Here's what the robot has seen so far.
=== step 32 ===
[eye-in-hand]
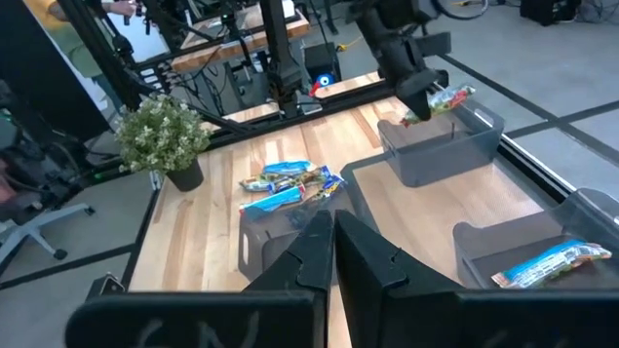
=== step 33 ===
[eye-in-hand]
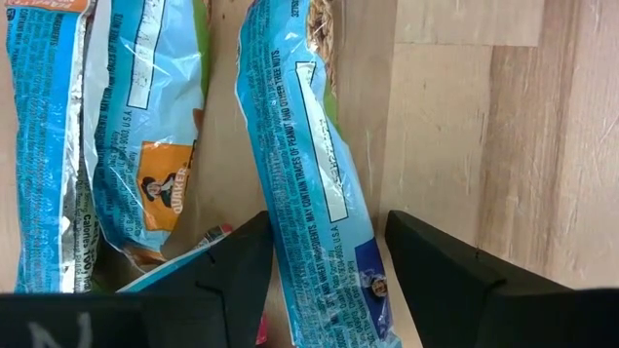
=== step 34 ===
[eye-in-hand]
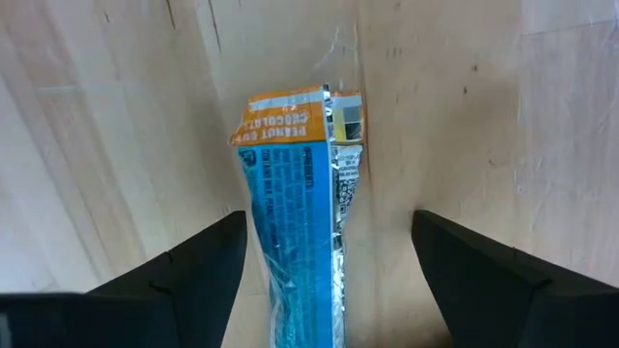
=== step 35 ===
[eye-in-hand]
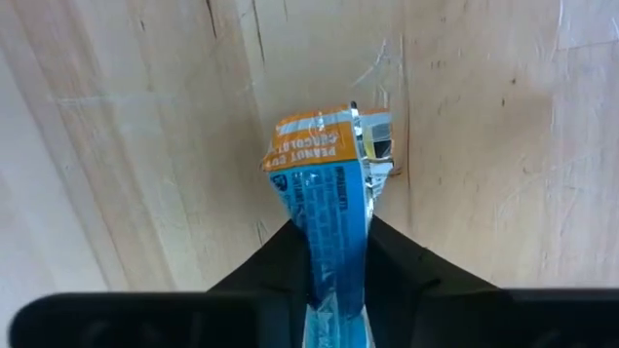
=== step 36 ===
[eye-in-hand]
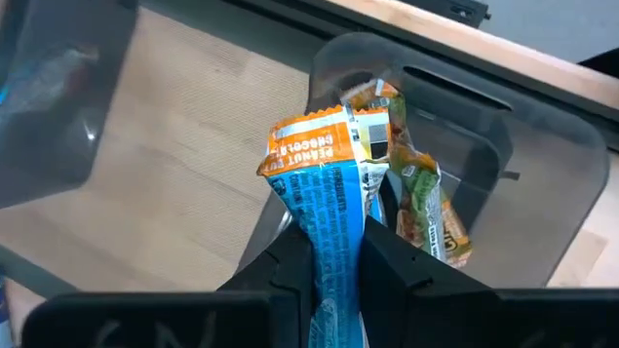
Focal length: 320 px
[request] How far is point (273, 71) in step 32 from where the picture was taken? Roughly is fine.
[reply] 0.8 meters.
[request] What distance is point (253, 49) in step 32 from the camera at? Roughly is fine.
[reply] 1.7 meters.
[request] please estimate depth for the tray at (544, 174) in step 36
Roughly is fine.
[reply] 0.2 meters.
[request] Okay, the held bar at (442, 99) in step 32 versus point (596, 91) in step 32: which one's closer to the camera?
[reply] The held bar at (442, 99) in step 32.
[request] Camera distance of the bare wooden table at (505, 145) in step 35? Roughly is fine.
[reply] 0.1 meters.
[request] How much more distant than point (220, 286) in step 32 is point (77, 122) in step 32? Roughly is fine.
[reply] 2.5 meters.
